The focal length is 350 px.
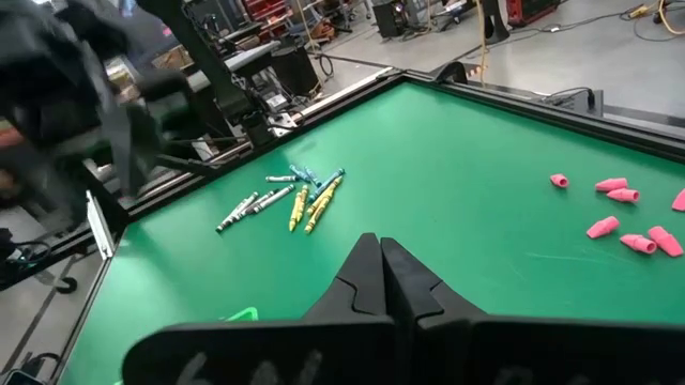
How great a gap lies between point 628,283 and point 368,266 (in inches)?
11.21

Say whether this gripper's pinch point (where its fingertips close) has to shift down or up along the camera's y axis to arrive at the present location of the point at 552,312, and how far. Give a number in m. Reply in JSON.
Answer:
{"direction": "down", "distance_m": 0.074}

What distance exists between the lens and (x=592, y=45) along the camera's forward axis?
269.0 centimetres

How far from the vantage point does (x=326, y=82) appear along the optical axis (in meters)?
4.149

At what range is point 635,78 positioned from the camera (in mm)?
2101

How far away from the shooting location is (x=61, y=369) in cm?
44.5

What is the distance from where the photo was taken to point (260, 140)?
80.2 centimetres

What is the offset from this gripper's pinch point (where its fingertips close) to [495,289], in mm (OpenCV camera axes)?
(119, 64, 197)

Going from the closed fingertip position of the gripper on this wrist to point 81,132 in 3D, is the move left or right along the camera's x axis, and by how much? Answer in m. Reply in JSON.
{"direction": "left", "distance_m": 0.229}

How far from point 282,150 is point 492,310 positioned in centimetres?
59.8

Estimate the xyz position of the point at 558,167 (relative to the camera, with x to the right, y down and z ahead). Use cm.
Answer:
(24.5, -3.3, 40.4)

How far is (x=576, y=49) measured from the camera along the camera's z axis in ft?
8.950

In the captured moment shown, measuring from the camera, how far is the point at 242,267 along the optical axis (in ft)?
1.566

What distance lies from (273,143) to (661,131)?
2.207 ft

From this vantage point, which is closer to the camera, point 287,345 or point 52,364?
point 287,345

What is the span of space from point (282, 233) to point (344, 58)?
4.680 metres

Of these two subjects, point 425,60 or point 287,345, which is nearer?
point 287,345

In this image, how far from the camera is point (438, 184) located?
46.5 centimetres

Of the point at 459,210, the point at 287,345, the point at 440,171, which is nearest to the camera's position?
the point at 287,345

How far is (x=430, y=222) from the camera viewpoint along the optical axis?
409mm

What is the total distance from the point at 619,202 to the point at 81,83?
19.35 inches

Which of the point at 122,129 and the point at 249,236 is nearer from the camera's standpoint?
the point at 122,129

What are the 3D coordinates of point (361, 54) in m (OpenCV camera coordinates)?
(0.189, -1.972, 4.850)

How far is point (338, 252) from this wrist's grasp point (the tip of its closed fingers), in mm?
322

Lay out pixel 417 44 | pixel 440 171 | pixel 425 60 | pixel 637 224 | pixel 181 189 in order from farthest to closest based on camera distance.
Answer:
pixel 417 44 → pixel 425 60 → pixel 181 189 → pixel 440 171 → pixel 637 224

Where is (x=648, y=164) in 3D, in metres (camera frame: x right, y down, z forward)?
(0.310, -0.032, 0.356)

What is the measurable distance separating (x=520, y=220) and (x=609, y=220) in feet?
0.246
